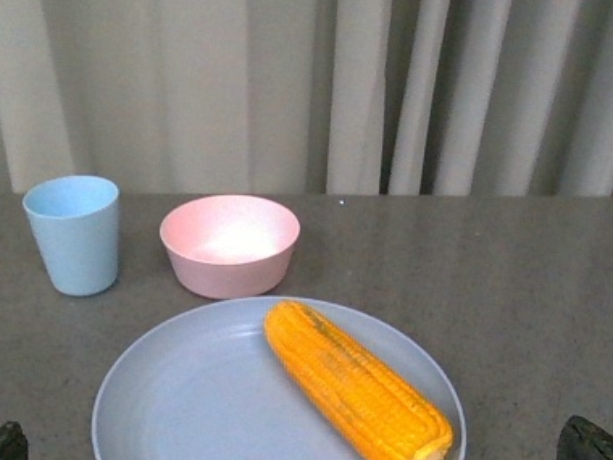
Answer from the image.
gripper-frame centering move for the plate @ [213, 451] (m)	0.02 to the left, 0.21 down
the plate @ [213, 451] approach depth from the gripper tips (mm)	220
